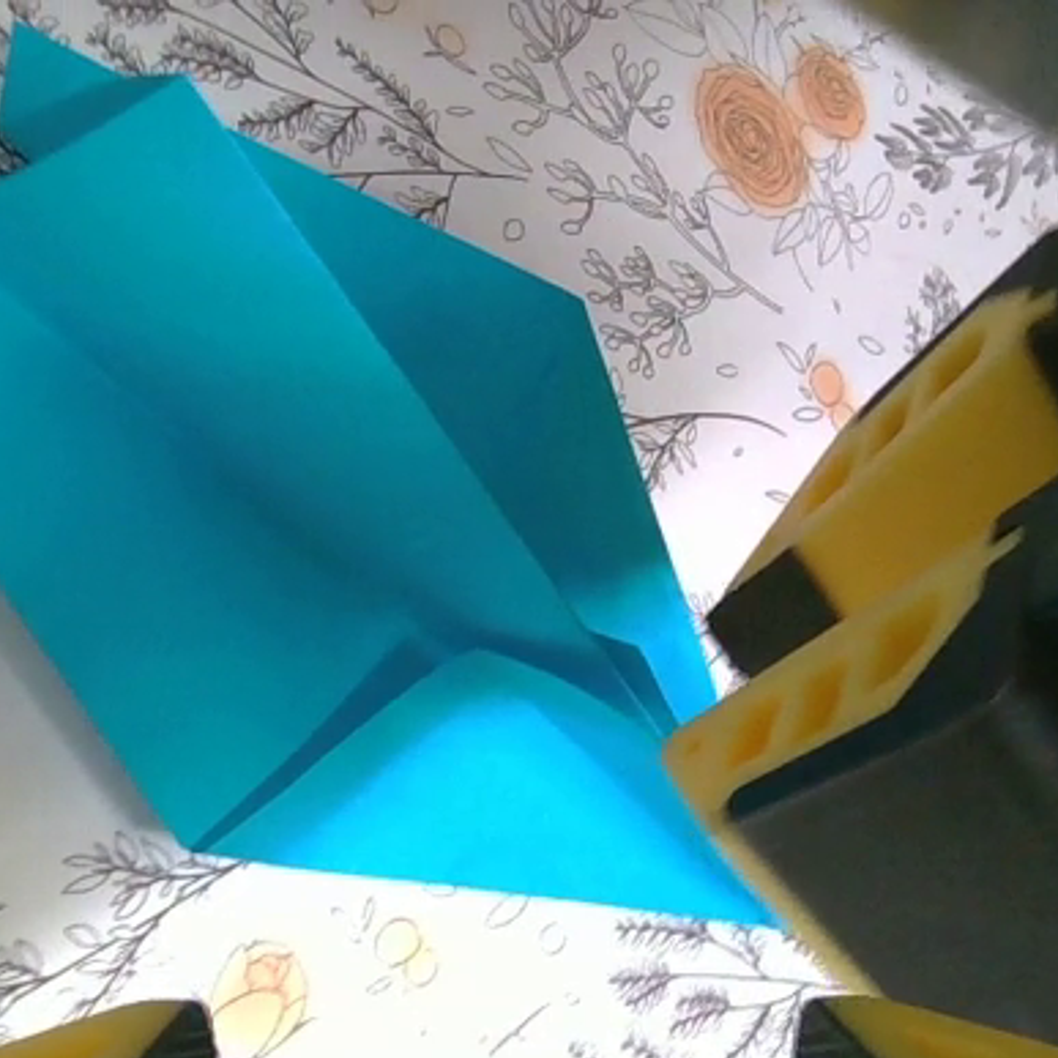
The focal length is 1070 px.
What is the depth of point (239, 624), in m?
0.168
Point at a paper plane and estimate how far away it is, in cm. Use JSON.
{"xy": [258, 520], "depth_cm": 17.2}
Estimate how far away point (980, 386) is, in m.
0.124
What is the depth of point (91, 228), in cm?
15.0
